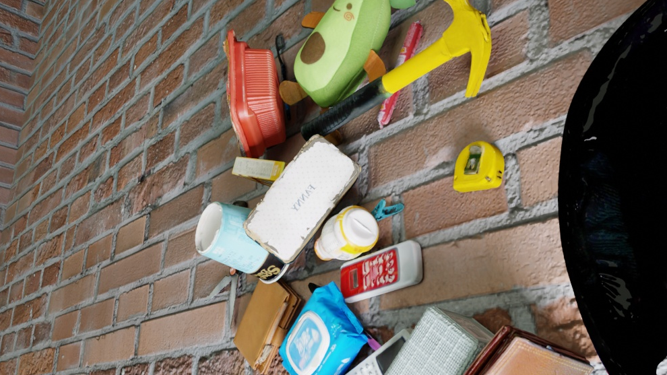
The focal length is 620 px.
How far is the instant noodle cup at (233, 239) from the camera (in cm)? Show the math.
Endpoints: (197, 225), (288, 266)
Actual span ≈ 14.8 cm
Span in pixels = √((288 - 197)² + (266 - 225)²) = 100 px
Distance from the camera = focal length · actual span / span in pixels = 620 · 14.8 / 100 = 91.8 cm
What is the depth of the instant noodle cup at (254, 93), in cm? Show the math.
Endpoints: (232, 29), (252, 158)
Actual span ≈ 21.2 cm
Span in pixels = √((252 - 232)² + (158 - 29)²) = 131 px
Distance from the camera = focal length · actual span / span in pixels = 620 · 21.2 / 131 = 100.3 cm
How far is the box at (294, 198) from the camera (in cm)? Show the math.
Endpoints: (338, 149), (263, 248)
Actual span ≈ 16.9 cm
Span in pixels = √((338 - 263)² + (248 - 149)²) = 124 px
Distance from the camera = focal length · actual span / span in pixels = 620 · 16.9 / 124 = 84.5 cm
